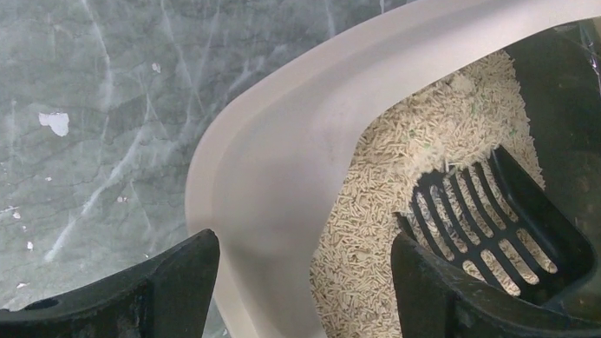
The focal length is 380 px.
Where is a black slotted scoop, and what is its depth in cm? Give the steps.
Pixel: (512, 241)
Edges: (436, 170), (555, 301)
Size in the image = sqrt((555 - 436)^2 + (301 - 170)^2) = 177 px
True size ≈ 11.0 cm
Distance = focal length * true size / size in the image = 380 * 11.0 / 177 = 23.6 cm
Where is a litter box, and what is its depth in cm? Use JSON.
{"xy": [591, 36], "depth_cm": 21.4}
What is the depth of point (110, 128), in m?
0.19
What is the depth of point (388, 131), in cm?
23.0
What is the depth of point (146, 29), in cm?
18.3
